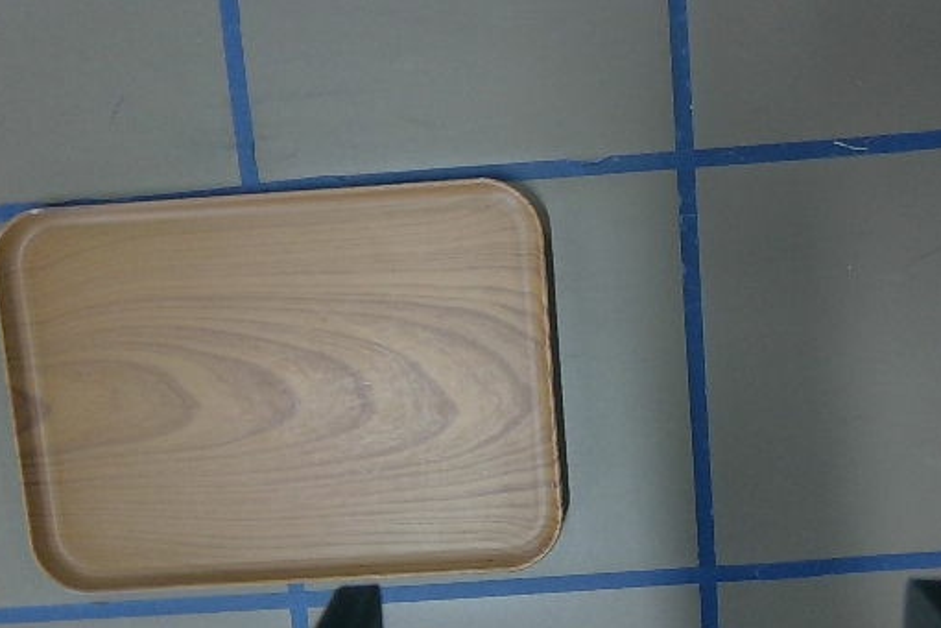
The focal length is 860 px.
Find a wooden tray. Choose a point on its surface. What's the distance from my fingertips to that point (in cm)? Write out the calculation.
Where the fingertips would meet: pixel (638, 604), depth ≈ 16.0 cm
Wooden tray: pixel (294, 385), depth ≈ 49.3 cm
Ahead = object depth - fingertip depth = 49.3 - 16.0 = 33.3 cm
Right of the fingertips ≈ -17.2 cm
Down from the fingertips ≈ -0.7 cm
Straight-line distance = √(ahead² + right² + down²) = √(33.3² + (-17.2)² + (-0.7)²) = 37.5 cm
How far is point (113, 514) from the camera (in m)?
0.503
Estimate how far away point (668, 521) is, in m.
0.500
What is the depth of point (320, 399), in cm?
49.4
